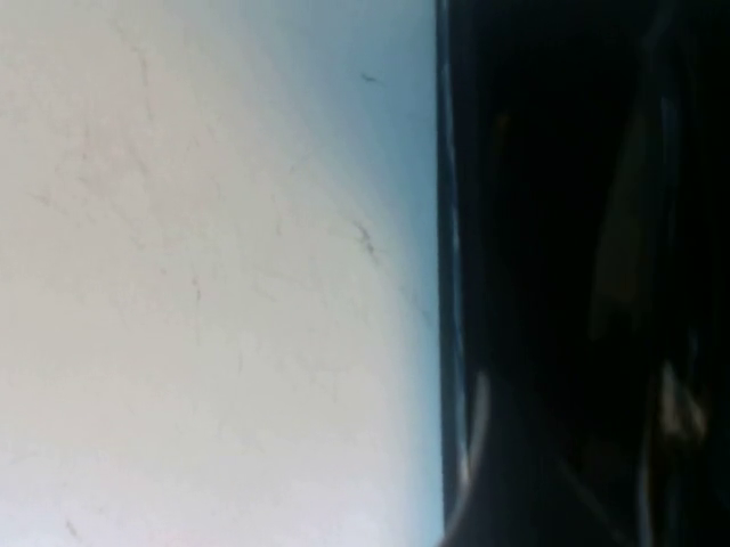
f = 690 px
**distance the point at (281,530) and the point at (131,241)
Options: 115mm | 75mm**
75mm

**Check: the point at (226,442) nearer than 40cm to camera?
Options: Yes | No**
Yes

